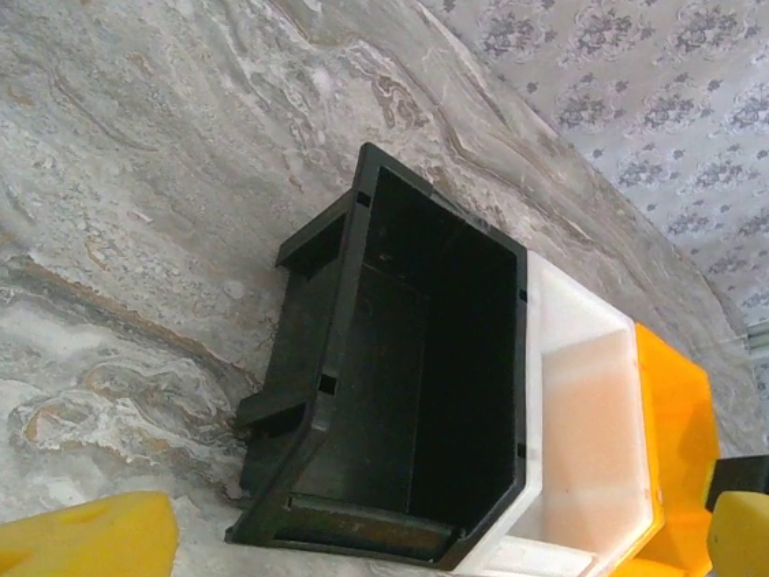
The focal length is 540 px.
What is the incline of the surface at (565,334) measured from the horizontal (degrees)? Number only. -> 90
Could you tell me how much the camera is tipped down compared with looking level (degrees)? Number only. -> 47
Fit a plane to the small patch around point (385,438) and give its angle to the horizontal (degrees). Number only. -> 1
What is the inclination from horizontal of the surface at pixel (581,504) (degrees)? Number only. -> 86
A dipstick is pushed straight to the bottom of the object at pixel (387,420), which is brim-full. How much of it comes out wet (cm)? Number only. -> 8
